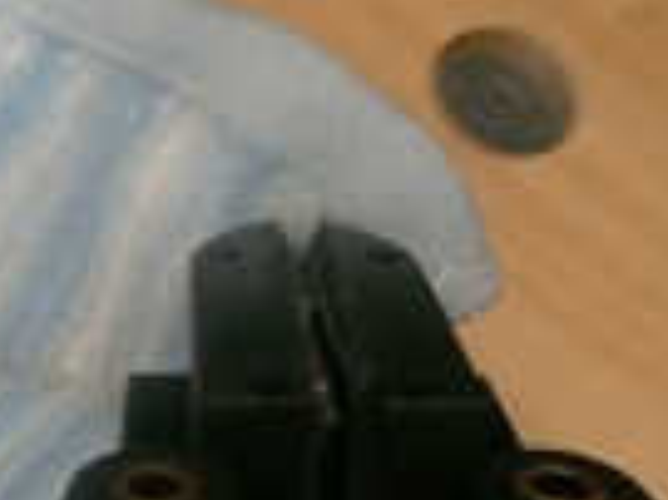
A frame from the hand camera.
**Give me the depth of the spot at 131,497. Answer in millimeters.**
70

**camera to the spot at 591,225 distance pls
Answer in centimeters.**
35.4

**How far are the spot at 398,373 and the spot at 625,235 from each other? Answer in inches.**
11.3

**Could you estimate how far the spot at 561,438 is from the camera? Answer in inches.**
12.6

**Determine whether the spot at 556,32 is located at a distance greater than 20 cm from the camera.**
Yep.

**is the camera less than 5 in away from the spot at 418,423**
Yep.

